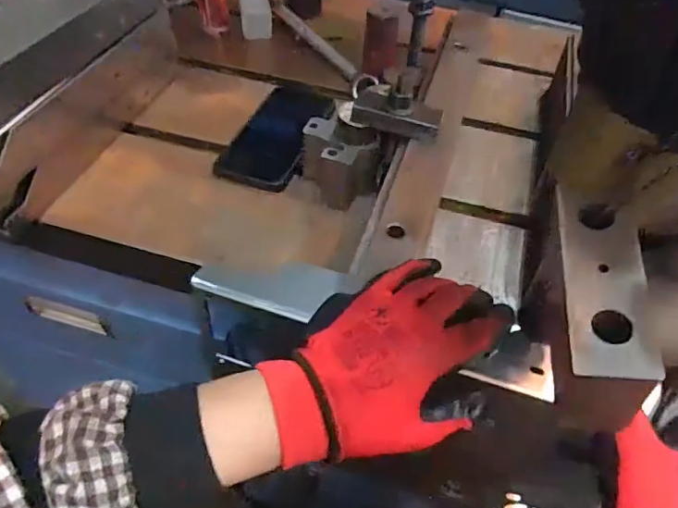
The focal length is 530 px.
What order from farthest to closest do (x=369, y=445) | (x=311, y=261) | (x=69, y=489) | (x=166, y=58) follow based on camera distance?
(x=166, y=58) → (x=311, y=261) → (x=369, y=445) → (x=69, y=489)

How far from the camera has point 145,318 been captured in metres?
0.608

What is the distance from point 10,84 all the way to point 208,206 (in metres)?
0.189

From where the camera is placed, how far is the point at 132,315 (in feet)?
1.971

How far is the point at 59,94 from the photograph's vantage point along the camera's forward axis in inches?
19.12

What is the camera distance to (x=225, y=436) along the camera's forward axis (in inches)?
10.49

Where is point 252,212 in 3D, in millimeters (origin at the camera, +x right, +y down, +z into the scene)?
(-84, -41, 518)

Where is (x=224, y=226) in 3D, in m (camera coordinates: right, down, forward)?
(-0.109, -0.027, 0.508)

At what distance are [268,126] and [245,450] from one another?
1.300 feet

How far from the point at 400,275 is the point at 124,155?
0.358 meters

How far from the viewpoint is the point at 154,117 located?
62.2 cm

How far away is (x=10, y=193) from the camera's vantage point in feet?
1.532

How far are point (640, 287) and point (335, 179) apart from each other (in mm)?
382

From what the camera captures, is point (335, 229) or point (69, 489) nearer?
point (69, 489)

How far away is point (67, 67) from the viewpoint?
48.4 cm

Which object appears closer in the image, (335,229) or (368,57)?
(335,229)

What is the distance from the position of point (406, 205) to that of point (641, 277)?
265 millimetres

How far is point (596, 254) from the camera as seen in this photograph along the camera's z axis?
16.5cm

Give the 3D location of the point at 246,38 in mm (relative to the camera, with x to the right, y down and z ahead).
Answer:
(-129, -302, 733)

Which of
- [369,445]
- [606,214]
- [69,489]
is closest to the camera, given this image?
[606,214]

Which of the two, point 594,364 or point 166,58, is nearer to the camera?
point 594,364

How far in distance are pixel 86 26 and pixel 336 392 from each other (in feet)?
1.403

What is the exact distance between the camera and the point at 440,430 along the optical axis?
11.51 inches
